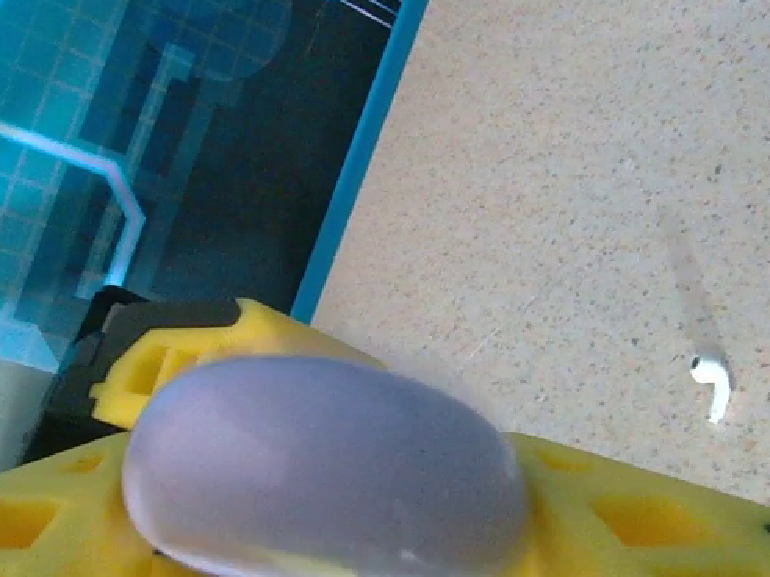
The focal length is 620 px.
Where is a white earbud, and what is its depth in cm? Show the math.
Pixel: (709, 369)
Edges: (703, 354), (725, 412)
Size in pixels = sqrt((725 - 703)^2 + (412 - 354)^2) = 62 px
Real size: about 2.9 cm
Depth = focal length * real size / size in pixels = 620 * 2.9 / 62 = 29.0 cm
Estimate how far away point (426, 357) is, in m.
0.50
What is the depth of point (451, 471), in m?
0.07
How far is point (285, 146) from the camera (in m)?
0.75
